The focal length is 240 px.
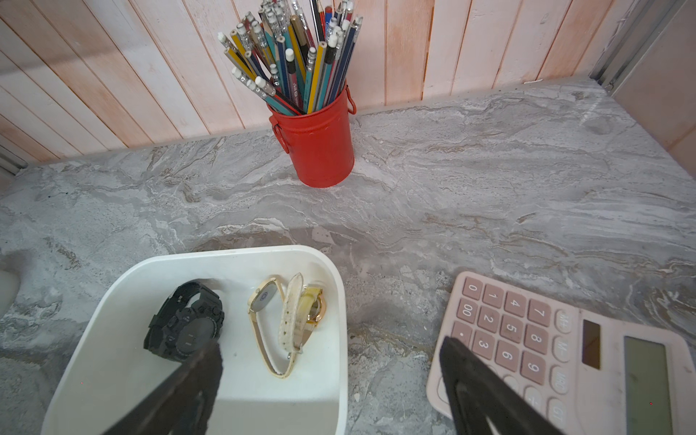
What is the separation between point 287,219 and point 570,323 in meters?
0.304

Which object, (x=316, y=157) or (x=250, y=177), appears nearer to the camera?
(x=316, y=157)

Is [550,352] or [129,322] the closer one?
[550,352]

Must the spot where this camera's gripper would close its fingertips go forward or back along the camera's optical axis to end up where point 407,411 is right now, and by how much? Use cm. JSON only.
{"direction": "forward", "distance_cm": 11.2}

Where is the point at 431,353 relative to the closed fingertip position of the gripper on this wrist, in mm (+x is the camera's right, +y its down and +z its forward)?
(91, 70, 131)

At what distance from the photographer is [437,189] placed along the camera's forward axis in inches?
12.58

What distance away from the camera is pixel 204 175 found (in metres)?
0.427

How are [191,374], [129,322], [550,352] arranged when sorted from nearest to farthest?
[191,374], [550,352], [129,322]

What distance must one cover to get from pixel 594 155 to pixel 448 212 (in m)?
0.198

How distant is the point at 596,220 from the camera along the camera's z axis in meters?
0.263

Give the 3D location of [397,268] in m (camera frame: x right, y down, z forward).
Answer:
(0.071, 0.057, 0.273)

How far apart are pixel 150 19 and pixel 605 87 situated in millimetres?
698

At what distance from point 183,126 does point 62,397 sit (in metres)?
0.444

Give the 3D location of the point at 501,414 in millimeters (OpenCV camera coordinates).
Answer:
(47, 52, 67)

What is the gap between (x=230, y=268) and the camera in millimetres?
262

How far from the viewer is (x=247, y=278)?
0.909 ft

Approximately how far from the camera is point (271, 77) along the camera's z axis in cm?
24.2

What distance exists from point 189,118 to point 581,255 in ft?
2.089

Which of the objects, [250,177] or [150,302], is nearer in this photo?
[150,302]

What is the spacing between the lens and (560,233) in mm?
262

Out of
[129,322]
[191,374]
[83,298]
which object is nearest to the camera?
[191,374]

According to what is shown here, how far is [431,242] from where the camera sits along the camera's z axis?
0.282 metres

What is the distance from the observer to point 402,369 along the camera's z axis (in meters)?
0.224

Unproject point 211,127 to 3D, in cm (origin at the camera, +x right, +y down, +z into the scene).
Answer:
(-25.3, -17.0, 50.6)

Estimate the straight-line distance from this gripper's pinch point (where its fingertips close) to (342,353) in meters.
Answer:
0.096

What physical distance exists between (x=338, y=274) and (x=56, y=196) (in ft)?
2.046

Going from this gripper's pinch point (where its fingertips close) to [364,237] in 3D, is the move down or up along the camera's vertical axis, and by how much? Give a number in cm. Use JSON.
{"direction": "up", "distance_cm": 2.4}
